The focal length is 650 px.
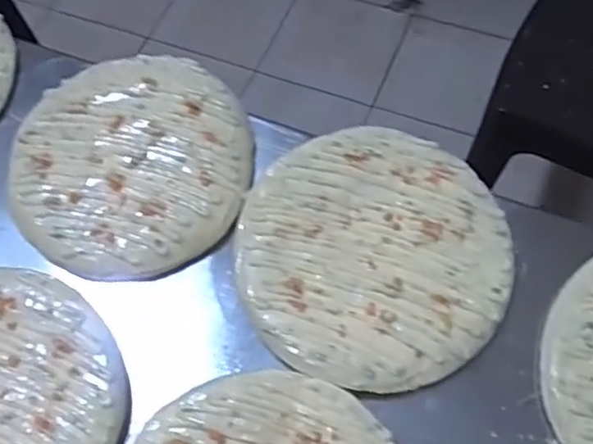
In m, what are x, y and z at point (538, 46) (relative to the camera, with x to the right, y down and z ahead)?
(0.361, -0.262, 0.974)

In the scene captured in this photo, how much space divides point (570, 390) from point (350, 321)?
0.497ft

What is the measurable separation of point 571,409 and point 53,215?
40.0 cm

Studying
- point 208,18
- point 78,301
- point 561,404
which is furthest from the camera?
point 208,18

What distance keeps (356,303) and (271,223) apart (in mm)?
89

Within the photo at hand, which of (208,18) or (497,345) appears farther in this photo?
(208,18)

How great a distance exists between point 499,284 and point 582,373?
7.8 centimetres

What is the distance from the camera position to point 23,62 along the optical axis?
0.59 metres

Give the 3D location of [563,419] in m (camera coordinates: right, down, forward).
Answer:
(0.177, 0.130, 0.432)

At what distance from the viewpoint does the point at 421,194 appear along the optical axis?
495 mm

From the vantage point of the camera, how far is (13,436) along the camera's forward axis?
43.8cm

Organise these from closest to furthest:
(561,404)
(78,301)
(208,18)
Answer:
(561,404)
(78,301)
(208,18)

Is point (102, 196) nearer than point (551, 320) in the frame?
No

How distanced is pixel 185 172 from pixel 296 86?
0.96 metres

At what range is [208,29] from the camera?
1.61m

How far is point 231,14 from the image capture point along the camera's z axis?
1.63m

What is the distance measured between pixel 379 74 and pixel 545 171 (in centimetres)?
41.5

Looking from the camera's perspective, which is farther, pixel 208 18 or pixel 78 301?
pixel 208 18

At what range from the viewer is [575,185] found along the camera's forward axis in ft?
4.43

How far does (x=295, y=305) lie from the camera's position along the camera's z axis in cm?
46.9

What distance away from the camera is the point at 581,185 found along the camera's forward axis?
4.441ft

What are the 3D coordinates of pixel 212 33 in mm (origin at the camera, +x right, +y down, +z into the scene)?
(-209, -466, 1599)

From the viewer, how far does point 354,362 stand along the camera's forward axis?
44.5 centimetres
